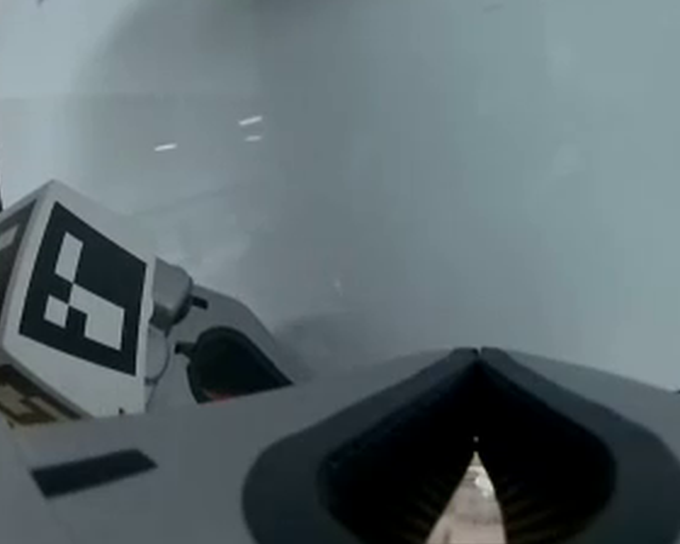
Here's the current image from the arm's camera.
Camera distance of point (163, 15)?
About 26.0 cm
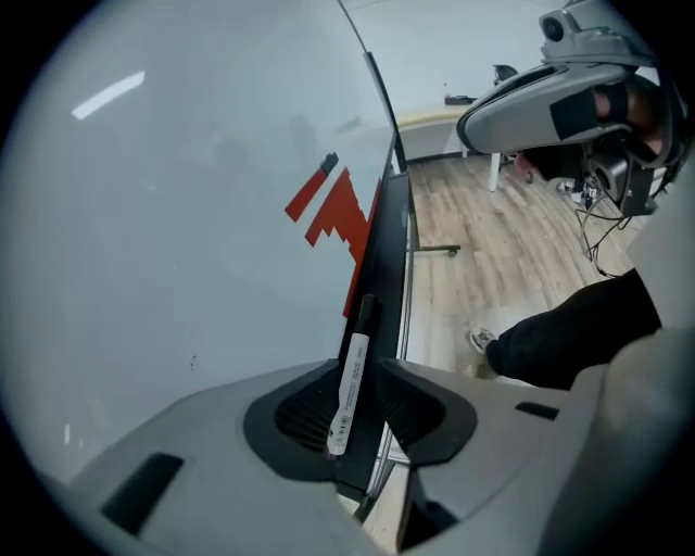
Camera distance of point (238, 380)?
About 6.3 cm
